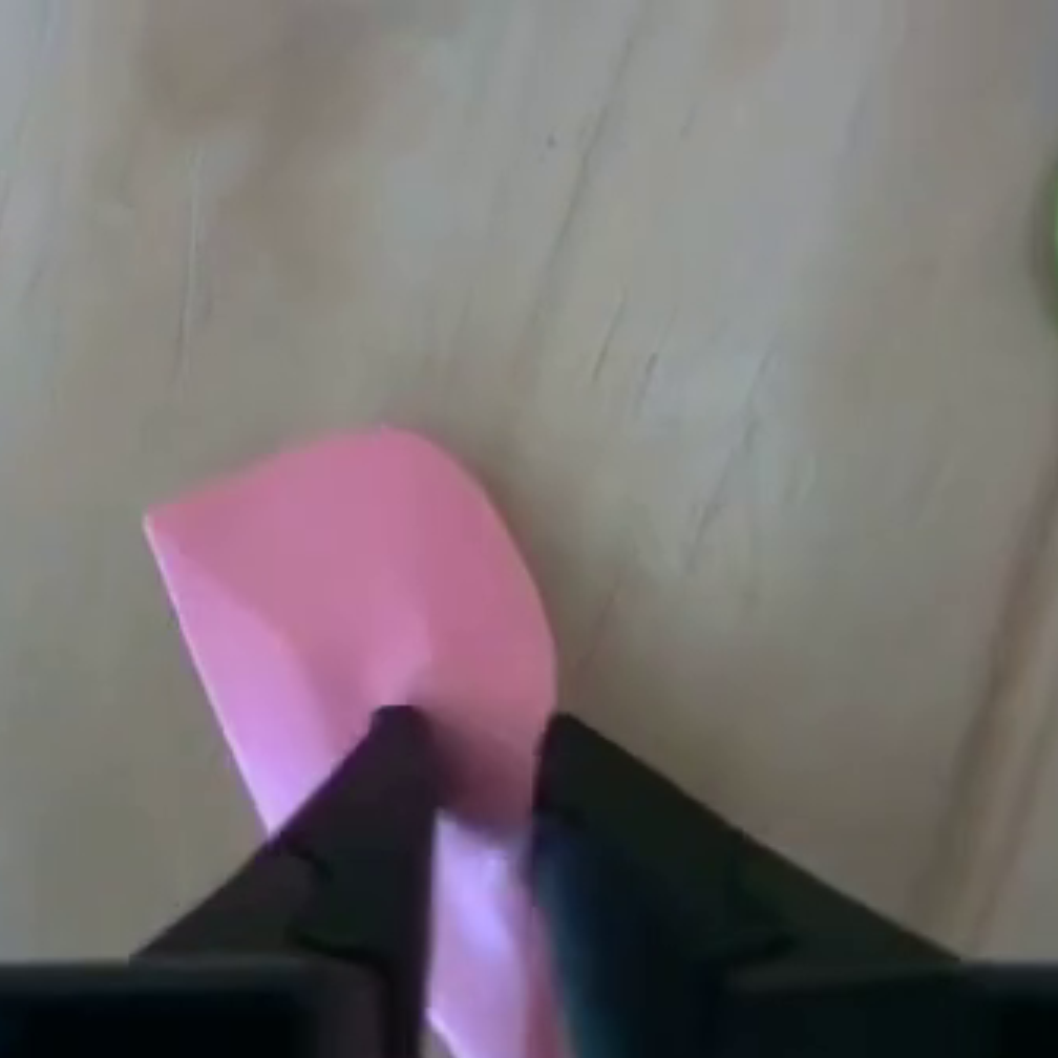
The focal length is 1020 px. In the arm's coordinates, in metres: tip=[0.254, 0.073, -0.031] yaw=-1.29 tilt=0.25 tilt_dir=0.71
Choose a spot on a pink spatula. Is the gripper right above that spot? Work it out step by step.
Pink spatula: pixel (351, 584)
Going straight down, the gripper lands at: (484, 753)
Offset right in the image ≈ -0.013 m
Offset up in the image ≈ 0.018 m
Image right, in the arm's axes = (cos(yaw), sin(yaw)) = (cos(-1.29), sin(-1.29)) = (0.277, -0.961)
Image up, in the arm's axes = (-sin(yaw), cos(yaw)) = (0.961, 0.277)
Move = offset right × image right + offset up × image up = -0.013 × (0.277, -0.961) + 0.018 × (0.961, 0.277) = (0.014, 0.017) m
New position = tip + move = (0.254, 0.073) + (0.014, 0.017) = (0.268, 0.090) m
Length of the move = √(0.014² + 0.017²) = 0.022 m
Lined up (within 0.02 m)? 0.022 ≥ 0.02, so no
